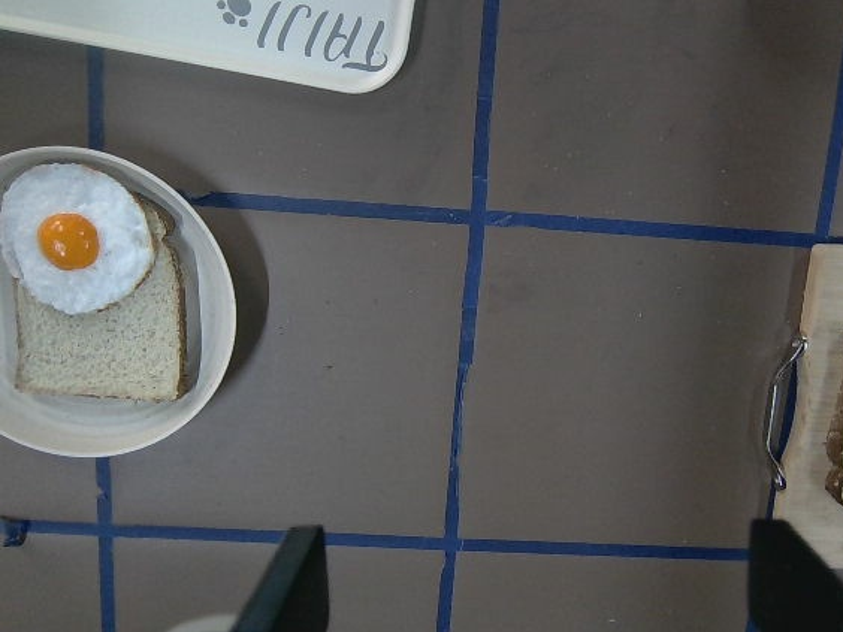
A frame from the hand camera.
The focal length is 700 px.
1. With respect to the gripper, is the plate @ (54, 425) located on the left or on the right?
left
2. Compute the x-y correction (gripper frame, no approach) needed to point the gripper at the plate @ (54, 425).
left 29.6 cm, down 6.7 cm
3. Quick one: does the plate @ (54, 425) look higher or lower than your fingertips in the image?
higher
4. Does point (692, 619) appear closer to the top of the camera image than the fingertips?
no
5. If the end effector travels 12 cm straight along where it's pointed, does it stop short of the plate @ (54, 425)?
yes
